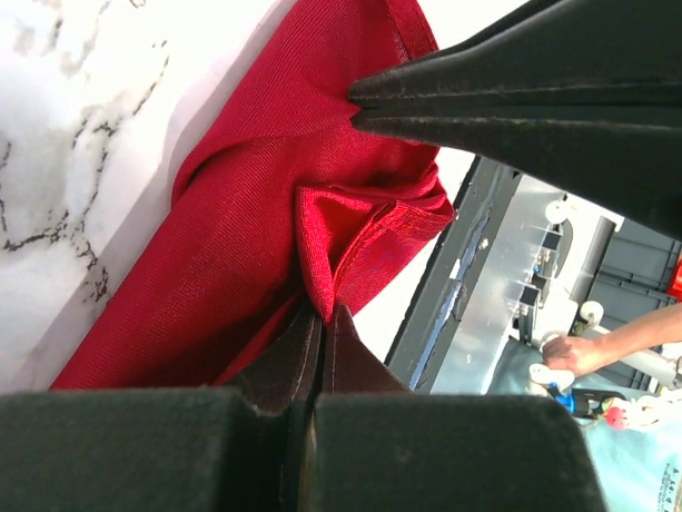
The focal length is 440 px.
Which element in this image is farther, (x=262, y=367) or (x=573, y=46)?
(x=262, y=367)

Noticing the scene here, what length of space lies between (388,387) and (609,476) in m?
0.892

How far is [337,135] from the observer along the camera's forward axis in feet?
0.399

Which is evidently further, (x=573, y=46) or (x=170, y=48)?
(x=170, y=48)

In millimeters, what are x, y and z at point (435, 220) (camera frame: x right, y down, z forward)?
(32, -12, 149)

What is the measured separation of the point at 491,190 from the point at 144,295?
0.999 feet

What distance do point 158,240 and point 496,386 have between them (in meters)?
0.975

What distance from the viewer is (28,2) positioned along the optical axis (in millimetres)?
65

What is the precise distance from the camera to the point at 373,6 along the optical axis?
0.384ft

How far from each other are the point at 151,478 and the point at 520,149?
0.071 meters

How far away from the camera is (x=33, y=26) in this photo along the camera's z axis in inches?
2.61

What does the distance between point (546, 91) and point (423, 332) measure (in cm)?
25.8

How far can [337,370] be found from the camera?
0.281ft

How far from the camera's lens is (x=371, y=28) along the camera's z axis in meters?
0.118

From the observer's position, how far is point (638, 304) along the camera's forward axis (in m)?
2.138

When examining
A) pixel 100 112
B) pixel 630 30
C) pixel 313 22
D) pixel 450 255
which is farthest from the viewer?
pixel 450 255

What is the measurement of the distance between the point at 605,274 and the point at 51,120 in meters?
2.601

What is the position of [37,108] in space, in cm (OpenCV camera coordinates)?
(-4.9, -2.4, 7.0)

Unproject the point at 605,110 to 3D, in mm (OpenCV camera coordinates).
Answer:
(38, -21, 61)

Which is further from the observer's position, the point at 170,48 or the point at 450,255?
the point at 450,255

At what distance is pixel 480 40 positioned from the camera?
3.89 inches

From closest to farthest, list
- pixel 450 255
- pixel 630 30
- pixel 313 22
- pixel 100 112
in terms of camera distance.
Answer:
pixel 630 30 < pixel 100 112 < pixel 313 22 < pixel 450 255

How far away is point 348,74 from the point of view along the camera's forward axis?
116 mm
